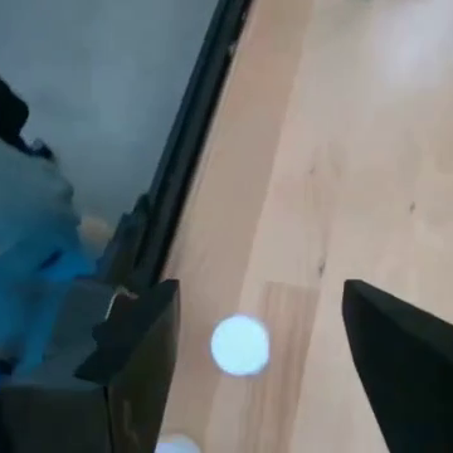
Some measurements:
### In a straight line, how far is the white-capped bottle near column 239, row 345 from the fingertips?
It's 0.084 m.

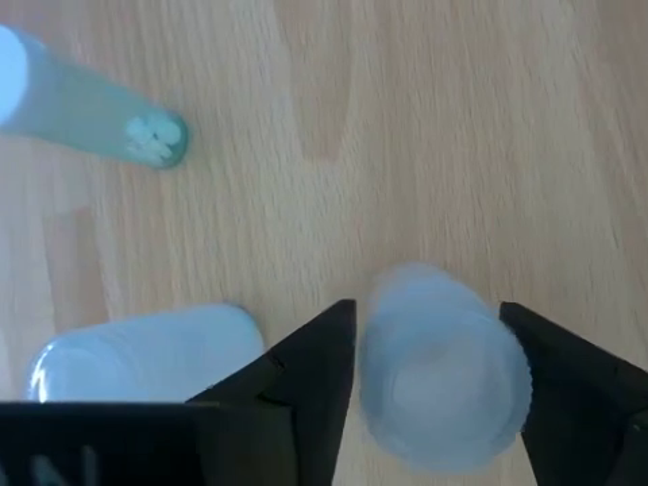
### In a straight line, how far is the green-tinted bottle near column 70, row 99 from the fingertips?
It's 0.113 m.

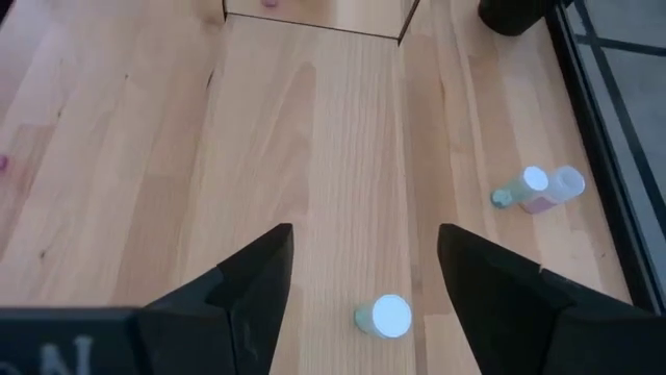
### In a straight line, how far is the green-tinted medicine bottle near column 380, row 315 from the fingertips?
It's 0.127 m.

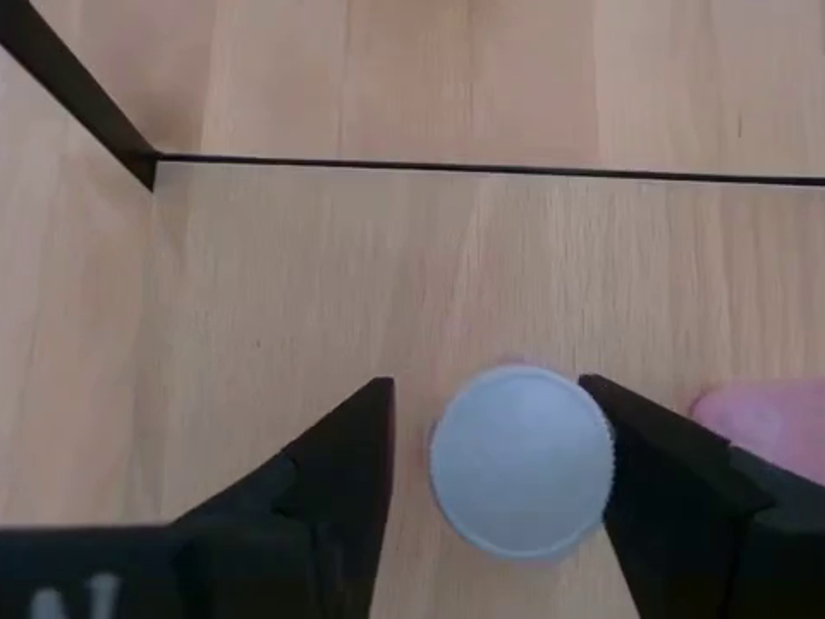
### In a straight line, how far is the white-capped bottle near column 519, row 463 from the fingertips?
It's 0.031 m.

